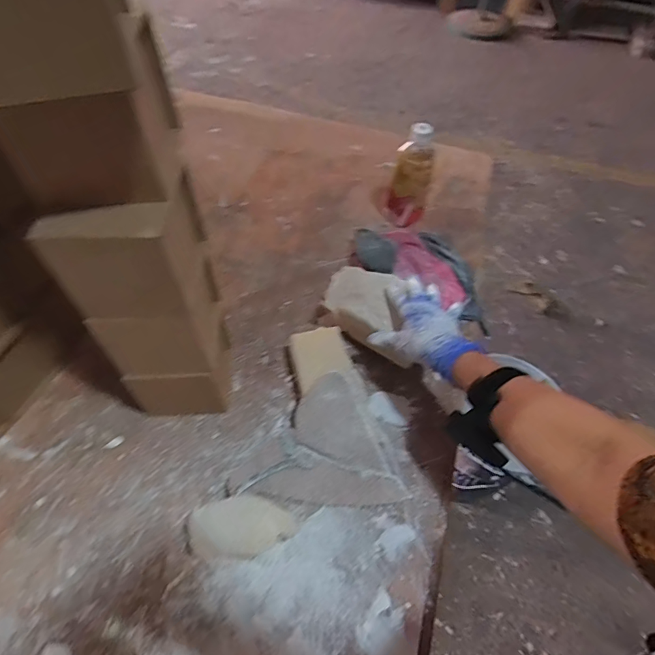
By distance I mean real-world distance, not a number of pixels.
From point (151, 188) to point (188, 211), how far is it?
0.301 feet

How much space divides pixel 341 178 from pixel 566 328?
3.362 feet

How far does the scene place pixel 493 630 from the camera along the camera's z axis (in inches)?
42.16

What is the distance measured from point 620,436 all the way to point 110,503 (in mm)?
559

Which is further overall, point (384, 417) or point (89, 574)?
point (384, 417)

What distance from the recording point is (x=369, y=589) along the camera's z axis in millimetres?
506

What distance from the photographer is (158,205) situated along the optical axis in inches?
15.37

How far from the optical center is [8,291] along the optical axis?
1.737 ft

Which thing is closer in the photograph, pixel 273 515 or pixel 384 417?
pixel 273 515

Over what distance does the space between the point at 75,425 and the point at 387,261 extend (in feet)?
1.756

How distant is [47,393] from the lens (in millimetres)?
641

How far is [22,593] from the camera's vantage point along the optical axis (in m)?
0.499

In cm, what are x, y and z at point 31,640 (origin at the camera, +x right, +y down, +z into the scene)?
(-31.1, 33.0, 47.0)

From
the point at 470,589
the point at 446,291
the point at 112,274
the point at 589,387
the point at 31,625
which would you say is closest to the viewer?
the point at 112,274

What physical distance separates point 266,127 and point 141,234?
2.373ft

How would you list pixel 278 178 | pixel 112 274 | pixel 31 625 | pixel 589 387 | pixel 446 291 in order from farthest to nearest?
1. pixel 589 387
2. pixel 278 178
3. pixel 446 291
4. pixel 31 625
5. pixel 112 274

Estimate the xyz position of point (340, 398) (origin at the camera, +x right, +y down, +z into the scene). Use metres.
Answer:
(0.018, 0.093, 0.589)

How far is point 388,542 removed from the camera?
0.533 m

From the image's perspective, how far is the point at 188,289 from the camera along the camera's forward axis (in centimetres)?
44.1

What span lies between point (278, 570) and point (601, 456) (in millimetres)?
363

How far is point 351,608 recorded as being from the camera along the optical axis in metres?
0.495

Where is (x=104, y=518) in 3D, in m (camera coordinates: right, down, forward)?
(-0.273, 0.235, 0.548)

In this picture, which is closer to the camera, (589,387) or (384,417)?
(384,417)
